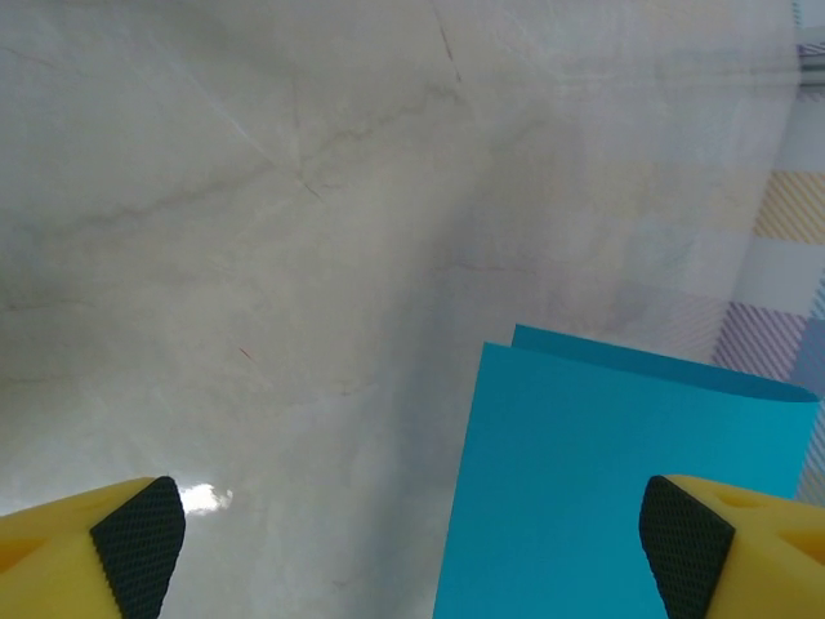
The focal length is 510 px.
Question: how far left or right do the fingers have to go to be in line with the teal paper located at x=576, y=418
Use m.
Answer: 0.053 m to the right

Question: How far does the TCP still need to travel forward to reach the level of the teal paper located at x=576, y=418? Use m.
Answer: around 0.058 m

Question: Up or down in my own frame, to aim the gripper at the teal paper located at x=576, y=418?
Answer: down

